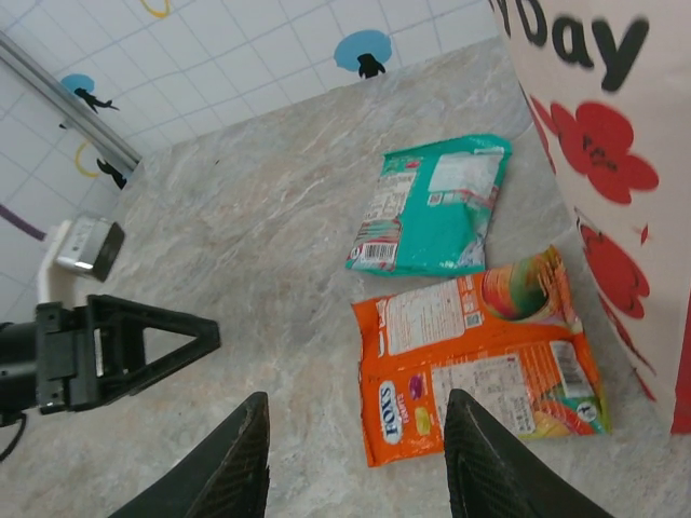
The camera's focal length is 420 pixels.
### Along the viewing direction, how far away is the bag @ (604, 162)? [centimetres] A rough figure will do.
13 centimetres.

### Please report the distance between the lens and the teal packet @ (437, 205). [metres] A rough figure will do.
0.37 metres.

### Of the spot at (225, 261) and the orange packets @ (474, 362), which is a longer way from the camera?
The spot at (225, 261).

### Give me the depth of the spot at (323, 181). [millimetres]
528 millimetres.

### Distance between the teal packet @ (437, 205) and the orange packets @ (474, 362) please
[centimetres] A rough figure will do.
15 centimetres.

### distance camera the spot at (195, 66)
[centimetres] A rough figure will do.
69 centimetres.

